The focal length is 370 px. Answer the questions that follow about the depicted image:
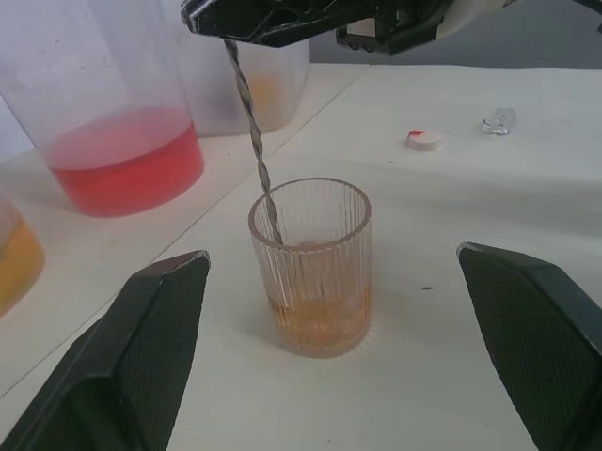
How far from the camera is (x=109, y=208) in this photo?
39.1 centimetres

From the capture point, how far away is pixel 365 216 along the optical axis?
198mm

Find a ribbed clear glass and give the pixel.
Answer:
(312, 278)

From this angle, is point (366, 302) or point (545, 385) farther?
point (366, 302)

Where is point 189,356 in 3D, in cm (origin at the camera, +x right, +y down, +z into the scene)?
(-2.5, 3.0, 8.2)

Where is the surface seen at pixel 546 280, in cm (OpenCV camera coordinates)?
(4.8, 1.1, 7.1)

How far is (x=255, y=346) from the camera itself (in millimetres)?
254

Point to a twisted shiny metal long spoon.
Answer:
(255, 141)

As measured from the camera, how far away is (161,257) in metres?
0.346

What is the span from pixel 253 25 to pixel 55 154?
1.081 feet

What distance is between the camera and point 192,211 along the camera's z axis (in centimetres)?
40.2

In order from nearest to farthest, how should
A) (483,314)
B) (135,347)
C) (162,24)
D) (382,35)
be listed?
(135,347) → (483,314) → (382,35) → (162,24)

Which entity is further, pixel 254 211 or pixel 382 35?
pixel 254 211

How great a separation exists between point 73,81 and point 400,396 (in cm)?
36.0

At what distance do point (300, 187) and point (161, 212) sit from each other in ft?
0.764

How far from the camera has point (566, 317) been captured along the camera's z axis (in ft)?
0.206

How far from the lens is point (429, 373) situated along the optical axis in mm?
220

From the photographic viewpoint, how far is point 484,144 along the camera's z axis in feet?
1.374
